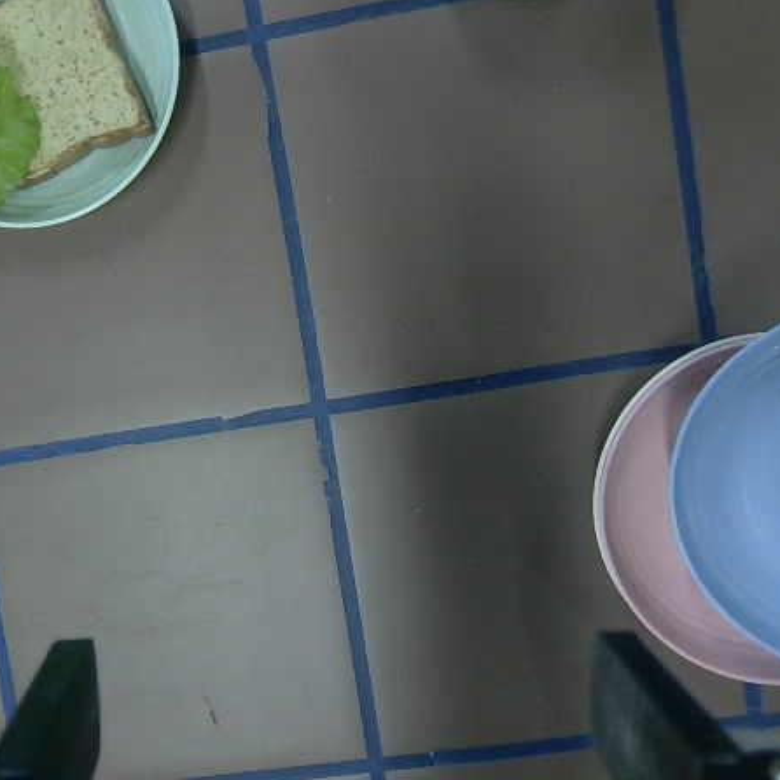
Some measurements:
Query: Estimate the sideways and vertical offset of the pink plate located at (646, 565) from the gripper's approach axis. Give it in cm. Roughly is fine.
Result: It's 21 cm to the right and 11 cm down in the gripper's frame.
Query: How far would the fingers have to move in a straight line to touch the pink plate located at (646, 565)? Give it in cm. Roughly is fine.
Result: 41 cm in a straight line.
